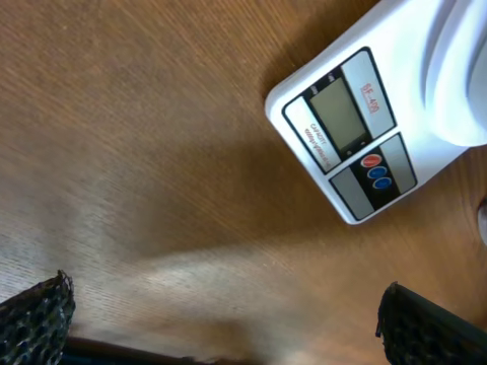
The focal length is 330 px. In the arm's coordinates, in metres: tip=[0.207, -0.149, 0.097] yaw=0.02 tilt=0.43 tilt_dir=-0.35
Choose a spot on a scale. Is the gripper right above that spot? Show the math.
Scale: at (384, 110)
Spot straight below the gripper: (150, 138)
Error right in the picture ~ 0.138 m
Error up in the picture ~ 0.005 m
Picture right, in the arm's axes = (cos(yaw), sin(yaw)) = (cos(0.02), sin(0.02)) = (1.000, 0.020)
Picture up, in the arm's axes = (-sin(yaw), cos(yaw)) = (-0.020, 1.000)
Move = error right * picture right + error up * picture up = 0.138 * (1.000, 0.020) + 0.005 * (-0.020, 1.000) = (0.138, 0.008) m
Target = tip + move = (0.207, -0.149) + (0.138, 0.008) = (0.345, -0.141) m
Length of the move = sqrt(0.138**2 + 0.008**2) = 0.138 m
Lined up (within 0.02 m)? 0.138 >= 0.02, so no
